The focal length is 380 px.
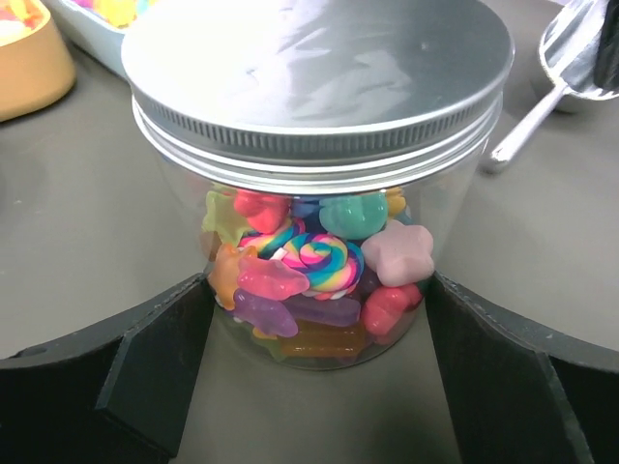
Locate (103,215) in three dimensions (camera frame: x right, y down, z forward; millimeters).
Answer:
(-101, -8, 179)

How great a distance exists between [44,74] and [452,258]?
0.251m

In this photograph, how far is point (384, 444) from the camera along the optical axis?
12.1 centimetres

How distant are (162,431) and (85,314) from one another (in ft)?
0.231

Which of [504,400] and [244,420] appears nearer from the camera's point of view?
[504,400]

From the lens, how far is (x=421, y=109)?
0.073m

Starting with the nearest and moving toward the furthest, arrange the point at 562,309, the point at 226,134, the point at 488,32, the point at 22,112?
the point at 226,134 → the point at 488,32 → the point at 562,309 → the point at 22,112

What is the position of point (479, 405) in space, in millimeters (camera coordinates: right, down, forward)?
(42, 44, 96)

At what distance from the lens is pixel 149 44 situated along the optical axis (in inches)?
3.47

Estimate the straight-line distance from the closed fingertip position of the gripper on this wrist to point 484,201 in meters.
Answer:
0.094

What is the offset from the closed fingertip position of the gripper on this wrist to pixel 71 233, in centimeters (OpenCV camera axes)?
(-11.4, -1.9, 2.4)

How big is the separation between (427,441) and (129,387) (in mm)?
92

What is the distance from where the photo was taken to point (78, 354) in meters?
0.069

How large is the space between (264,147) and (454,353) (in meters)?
0.085

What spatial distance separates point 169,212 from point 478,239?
143mm

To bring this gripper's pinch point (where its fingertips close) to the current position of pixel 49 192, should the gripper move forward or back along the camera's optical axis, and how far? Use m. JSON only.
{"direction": "forward", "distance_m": 0.041}

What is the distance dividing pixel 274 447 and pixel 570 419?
90mm

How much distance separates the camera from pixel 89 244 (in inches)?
6.64

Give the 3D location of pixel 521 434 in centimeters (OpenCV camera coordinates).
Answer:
(4.2, 4.1, 7.6)

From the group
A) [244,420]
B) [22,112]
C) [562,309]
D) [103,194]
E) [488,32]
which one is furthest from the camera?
[22,112]

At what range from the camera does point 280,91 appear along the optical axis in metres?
0.077

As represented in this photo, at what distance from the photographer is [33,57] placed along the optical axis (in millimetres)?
215

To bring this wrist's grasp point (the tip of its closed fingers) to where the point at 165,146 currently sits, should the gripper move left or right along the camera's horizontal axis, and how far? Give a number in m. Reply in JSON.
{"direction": "left", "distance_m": 0.034}

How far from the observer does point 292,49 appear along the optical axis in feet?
0.288

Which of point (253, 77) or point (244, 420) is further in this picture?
point (244, 420)

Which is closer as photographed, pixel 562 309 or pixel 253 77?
pixel 253 77

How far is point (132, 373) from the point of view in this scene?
0.277 feet
